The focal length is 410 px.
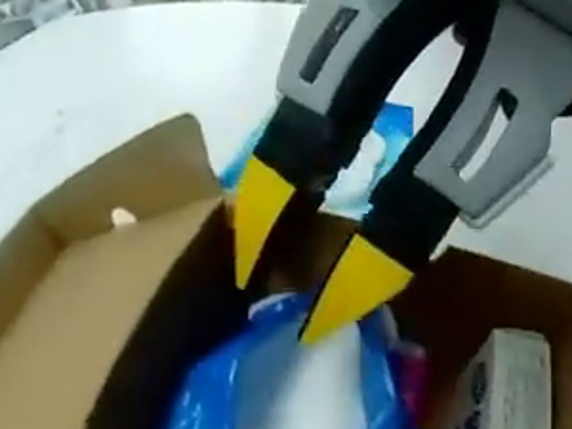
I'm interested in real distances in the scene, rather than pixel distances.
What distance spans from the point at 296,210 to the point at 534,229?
0.777 ft

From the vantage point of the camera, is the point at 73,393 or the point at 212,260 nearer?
the point at 73,393

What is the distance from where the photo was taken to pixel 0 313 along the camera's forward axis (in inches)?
7.74

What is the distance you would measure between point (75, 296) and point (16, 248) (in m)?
0.086

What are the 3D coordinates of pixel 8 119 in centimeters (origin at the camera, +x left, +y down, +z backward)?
(37.7, -14.8, -44.6)

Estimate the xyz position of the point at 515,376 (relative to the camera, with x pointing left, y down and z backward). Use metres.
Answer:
(-0.087, 0.058, -0.125)

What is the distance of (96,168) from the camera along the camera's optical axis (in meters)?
0.196

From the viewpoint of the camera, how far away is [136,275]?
0.146 metres

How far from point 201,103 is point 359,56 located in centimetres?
32.7

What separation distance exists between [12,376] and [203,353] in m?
0.100

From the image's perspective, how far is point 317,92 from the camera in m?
0.117

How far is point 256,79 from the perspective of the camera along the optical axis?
1.477 feet

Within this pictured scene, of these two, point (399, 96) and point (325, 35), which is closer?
point (325, 35)

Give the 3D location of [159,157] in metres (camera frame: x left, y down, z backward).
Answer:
(0.057, -0.027, -0.176)

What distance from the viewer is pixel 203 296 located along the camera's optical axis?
15.4cm

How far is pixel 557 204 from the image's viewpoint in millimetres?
297

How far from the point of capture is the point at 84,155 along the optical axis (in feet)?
1.162

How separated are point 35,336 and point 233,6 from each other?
2.404 feet

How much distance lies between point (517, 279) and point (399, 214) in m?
0.067

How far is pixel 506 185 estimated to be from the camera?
9.4cm

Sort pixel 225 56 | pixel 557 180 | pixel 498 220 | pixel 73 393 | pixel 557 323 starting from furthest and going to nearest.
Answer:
pixel 225 56
pixel 557 180
pixel 498 220
pixel 557 323
pixel 73 393

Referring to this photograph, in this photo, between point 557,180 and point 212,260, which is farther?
point 557,180

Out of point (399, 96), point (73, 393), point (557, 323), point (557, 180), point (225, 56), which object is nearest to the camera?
point (73, 393)
